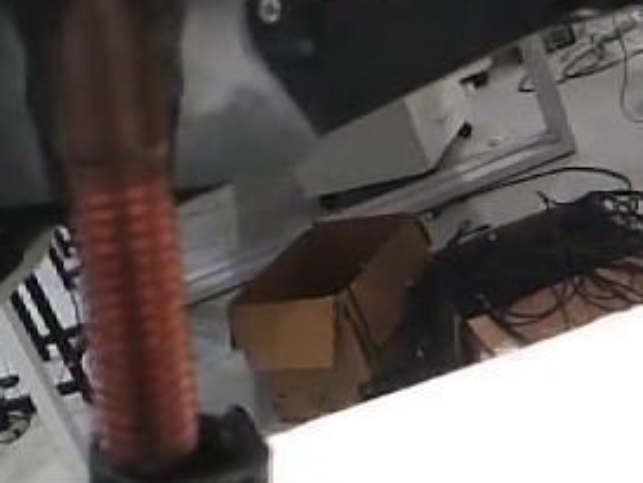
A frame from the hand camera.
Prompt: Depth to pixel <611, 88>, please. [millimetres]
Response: Around 3277 mm.

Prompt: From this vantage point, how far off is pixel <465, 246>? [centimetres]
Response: Roughly 219.2 cm from the viewpoint.

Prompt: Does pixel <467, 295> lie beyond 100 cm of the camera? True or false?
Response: true

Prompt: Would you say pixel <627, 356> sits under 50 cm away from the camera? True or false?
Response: false

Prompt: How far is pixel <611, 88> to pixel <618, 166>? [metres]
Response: Around 0.531 m, point to point.

